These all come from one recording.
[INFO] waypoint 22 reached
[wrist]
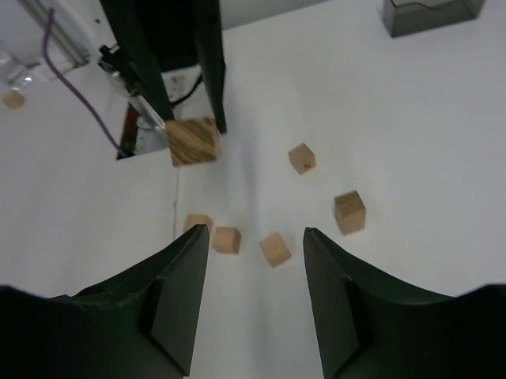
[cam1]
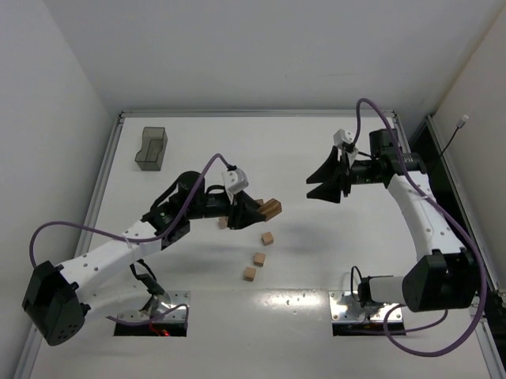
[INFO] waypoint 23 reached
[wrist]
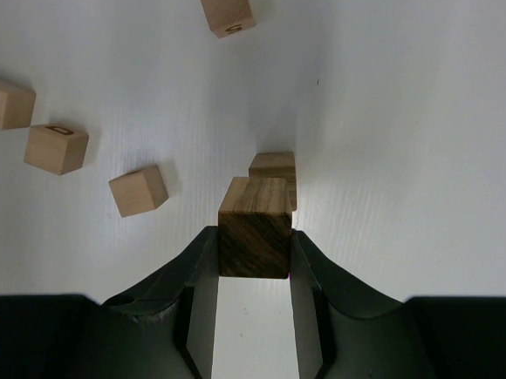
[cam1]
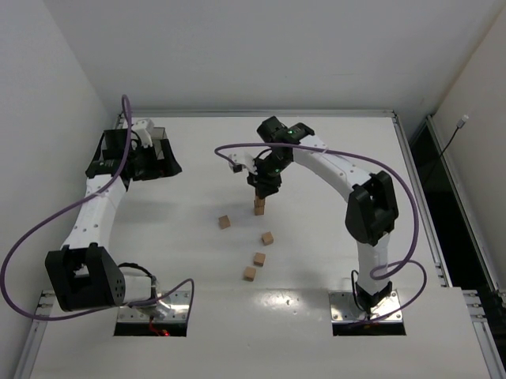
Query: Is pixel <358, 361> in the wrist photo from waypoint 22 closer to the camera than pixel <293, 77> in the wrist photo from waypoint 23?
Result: Yes.
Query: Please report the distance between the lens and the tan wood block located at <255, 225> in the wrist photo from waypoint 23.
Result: 5 in.
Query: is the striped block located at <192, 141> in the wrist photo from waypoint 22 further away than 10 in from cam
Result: No.
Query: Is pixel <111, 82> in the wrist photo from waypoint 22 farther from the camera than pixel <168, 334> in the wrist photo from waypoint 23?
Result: Yes.
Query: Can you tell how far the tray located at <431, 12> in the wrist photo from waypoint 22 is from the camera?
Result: 22 in.
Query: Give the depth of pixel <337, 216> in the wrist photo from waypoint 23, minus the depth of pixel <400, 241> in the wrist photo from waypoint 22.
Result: -5 in.
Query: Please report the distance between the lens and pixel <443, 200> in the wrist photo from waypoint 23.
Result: 11 in.
